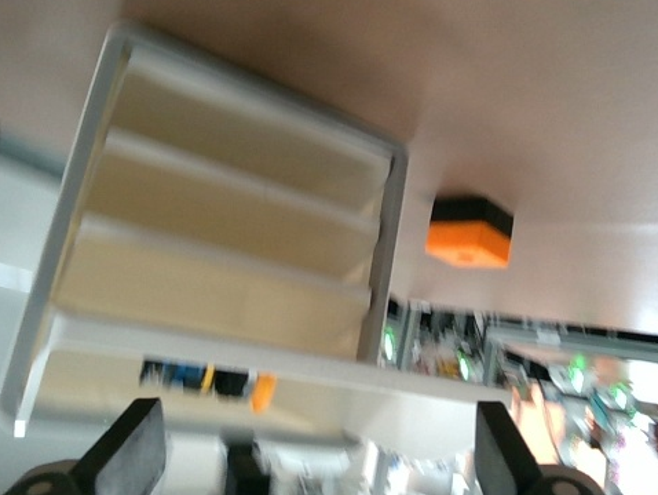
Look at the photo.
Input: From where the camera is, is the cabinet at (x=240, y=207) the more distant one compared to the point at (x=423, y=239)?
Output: Nope
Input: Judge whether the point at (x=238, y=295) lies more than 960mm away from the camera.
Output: Nope
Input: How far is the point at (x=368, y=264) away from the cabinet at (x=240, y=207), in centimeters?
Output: About 13.5cm
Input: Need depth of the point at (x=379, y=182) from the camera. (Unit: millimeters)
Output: About 528mm
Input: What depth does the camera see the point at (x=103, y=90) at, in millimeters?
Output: About 391mm
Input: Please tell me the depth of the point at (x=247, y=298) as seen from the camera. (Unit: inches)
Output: About 18.1in
